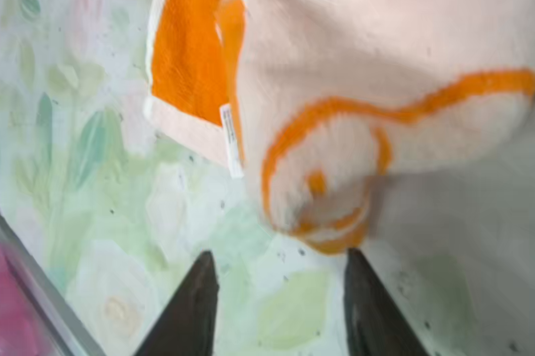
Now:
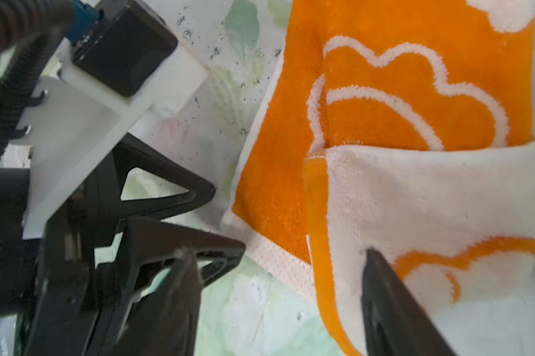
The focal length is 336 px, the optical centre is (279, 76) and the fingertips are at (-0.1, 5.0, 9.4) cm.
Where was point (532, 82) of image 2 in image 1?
out of view
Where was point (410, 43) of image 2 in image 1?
out of view
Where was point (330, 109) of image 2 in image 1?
out of view
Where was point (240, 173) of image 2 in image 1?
[152, 43]
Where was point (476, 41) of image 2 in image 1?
out of view
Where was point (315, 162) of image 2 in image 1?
[229, 5]
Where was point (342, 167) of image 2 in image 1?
[259, 3]
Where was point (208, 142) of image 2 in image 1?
[123, 12]
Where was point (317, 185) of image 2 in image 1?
[233, 35]
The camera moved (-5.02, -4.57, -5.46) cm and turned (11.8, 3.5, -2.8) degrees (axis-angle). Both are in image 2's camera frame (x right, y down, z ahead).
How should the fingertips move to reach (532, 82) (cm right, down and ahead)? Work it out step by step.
In image 1: out of view, so can't triangulate
Depth ≈ 17.1 cm
Right of the camera = (x - centre x) * depth / focal length = (532 - 279) * 17.1 / 336 = 12.9 cm
Down from the camera = (y - centre y) * depth / focal length = (82 - 76) * 17.1 / 336 = 0.3 cm
Offset = (right, down, depth) - fingertips = (12.9, 0.3, 17.1) - (-0.1, 5.0, 9.4) = (13.0, -4.7, 7.7) cm
If I closed now, would that point be between the fingertips? no
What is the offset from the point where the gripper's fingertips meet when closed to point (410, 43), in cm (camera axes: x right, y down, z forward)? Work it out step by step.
In image 1: out of view, so can't triangulate
Depth ≈ 19.4 cm
Right of the camera = (x - centre x) * depth / focal length = (410 - 279) * 19.4 / 336 = 7.6 cm
Down from the camera = (y - centre y) * depth / focal length = (43 - 76) * 19.4 / 336 = -1.9 cm
Offset = (right, down, depth) - fingertips = (7.6, -1.9, 19.4) - (-0.1, 5.0, 9.4) = (7.7, -6.9, 10.0) cm
If I closed now, would that point be between the fingertips? no
